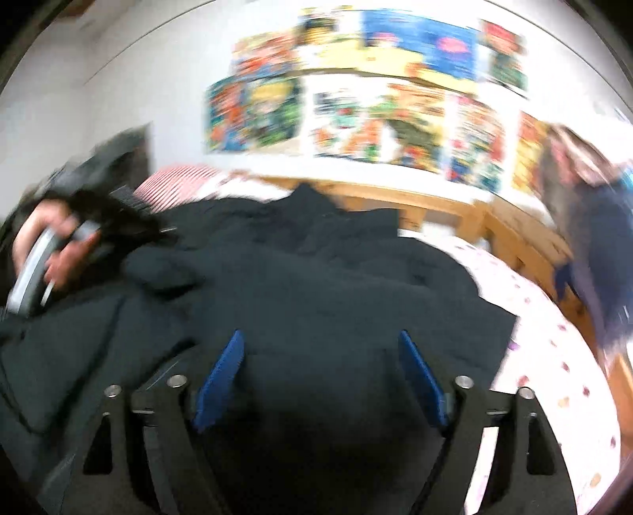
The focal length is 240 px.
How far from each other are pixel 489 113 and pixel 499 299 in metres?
0.832

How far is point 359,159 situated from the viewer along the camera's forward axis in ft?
2.972

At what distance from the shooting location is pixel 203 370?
0.082 metres

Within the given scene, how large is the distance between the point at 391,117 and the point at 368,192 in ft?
1.060

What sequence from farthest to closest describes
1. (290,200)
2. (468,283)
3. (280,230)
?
(290,200)
(280,230)
(468,283)

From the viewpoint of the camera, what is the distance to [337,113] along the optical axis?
32.80 inches

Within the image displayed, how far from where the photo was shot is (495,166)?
73.9 cm

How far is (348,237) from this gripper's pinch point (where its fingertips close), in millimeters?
285

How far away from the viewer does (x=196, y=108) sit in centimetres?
95.3

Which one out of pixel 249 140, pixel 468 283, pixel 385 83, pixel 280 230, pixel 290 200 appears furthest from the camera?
pixel 249 140

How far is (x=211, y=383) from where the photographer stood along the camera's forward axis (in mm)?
77

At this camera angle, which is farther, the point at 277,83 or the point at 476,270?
the point at 277,83

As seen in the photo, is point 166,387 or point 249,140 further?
point 249,140

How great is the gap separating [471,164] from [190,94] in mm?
1392

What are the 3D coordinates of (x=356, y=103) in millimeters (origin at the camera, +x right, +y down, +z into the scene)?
(144, -639, 794)

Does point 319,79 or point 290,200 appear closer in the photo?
point 290,200

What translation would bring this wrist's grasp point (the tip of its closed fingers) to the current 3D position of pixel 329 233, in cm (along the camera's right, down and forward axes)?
(1.6, -9.2, 27.6)

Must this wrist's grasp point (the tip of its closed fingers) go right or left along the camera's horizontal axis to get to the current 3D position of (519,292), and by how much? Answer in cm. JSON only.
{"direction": "right", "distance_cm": 34.4}

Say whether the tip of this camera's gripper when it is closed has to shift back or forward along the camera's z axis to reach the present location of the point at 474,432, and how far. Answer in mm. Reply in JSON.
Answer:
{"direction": "back", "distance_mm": 81}

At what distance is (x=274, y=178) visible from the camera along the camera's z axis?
998mm

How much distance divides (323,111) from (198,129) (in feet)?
2.231

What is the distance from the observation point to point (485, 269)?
1.277 ft

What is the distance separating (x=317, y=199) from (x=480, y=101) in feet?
2.726

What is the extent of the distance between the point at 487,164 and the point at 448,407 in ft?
3.413

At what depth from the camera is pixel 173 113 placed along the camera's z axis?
39.01 inches

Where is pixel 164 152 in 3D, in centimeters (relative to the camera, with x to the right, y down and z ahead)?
(-93.7, -69.0, 113.5)

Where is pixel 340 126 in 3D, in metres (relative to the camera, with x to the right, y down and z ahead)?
(0.083, -0.560, 0.859)
